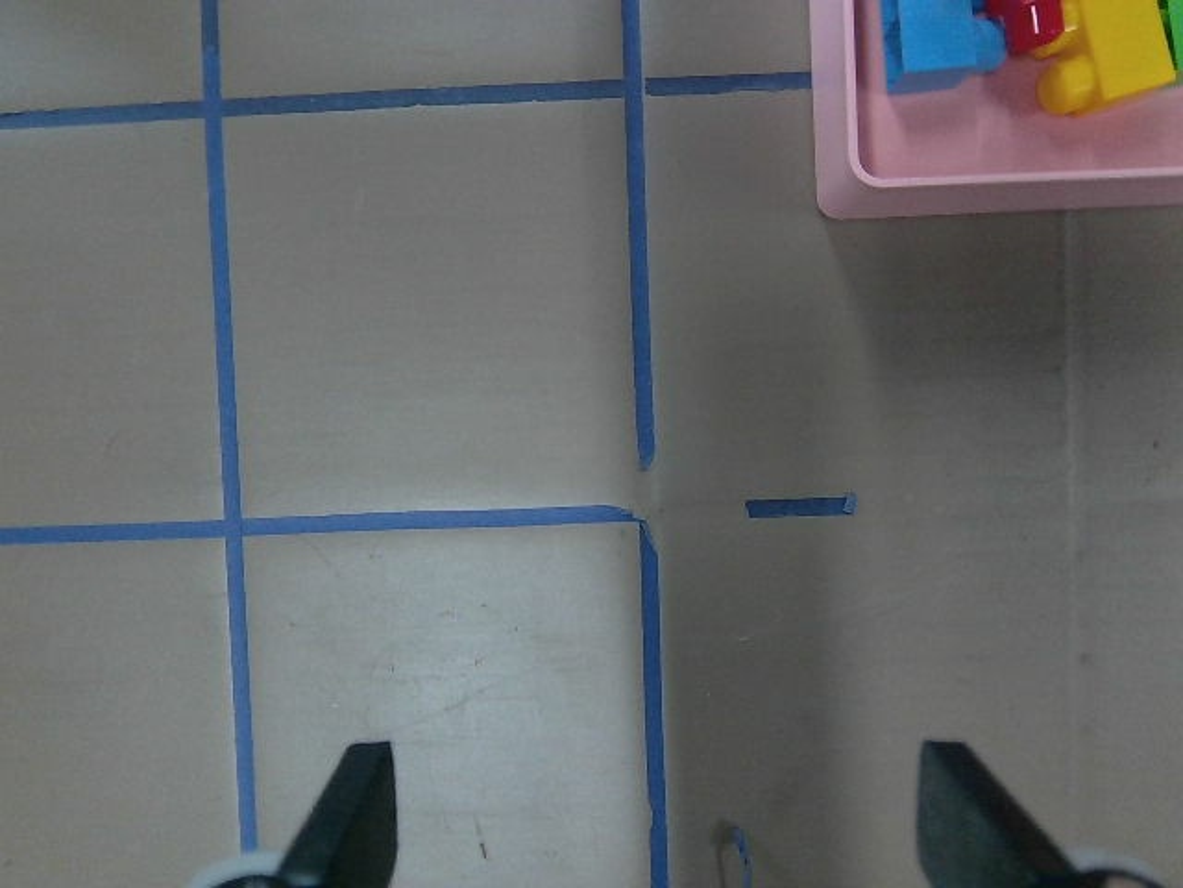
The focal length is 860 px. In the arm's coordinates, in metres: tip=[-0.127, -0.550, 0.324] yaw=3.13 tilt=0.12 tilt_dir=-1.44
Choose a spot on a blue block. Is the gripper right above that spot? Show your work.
Blue block: pixel (938, 45)
Where the gripper would land: (634, 553)
Gap right in the picture ≈ 0.162 m
Gap up in the picture ≈ 0.264 m
Picture right, in the arm's axes = (cos(yaw), sin(yaw)) = (cos(3.13), sin(3.13)) = (-1.000, 0.012)
Picture up, in the arm's axes = (-sin(yaw), cos(yaw)) = (-0.012, -1.000)
Move = gap right × picture right + gap up × picture up = 0.162 × (-1.000, 0.012) + 0.264 × (-0.012, -1.000) = (-0.165, -0.262) m
Goal = tip + move = (-0.127, -0.550) + (-0.165, -0.262) = (-0.292, -0.812) m
Length of the move = √((-0.165)² + (-0.262)²) = 0.310 m
Lined up (within 0.02 m)? 0.310 ≥ 0.02, so no
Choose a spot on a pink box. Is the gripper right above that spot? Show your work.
Pink box: pixel (975, 147)
Where the gripper would land: (634, 553)
Gap right in the picture ≈ 0.194 m
Gap up in the picture ≈ 0.223 m
Picture right, in the arm's axes = (cos(yaw), sin(yaw)) = (cos(3.13), sin(3.13)) = (-1.000, 0.012)
Picture up, in the arm's axes = (-sin(yaw), cos(yaw)) = (-0.012, -1.000)
Move = gap right × picture right + gap up × picture up = 0.194 × (-1.000, 0.012) + 0.223 × (-0.012, -1.000) = (-0.197, -0.221) m
Goal = tip + move = (-0.127, -0.550) + (-0.197, -0.221) = (-0.324, -0.771) m
Length of the move = √((-0.197)² + (-0.221)²) = 0.296 m
Lined up (within 0.02 m)? 0.296 ≥ 0.02, so no
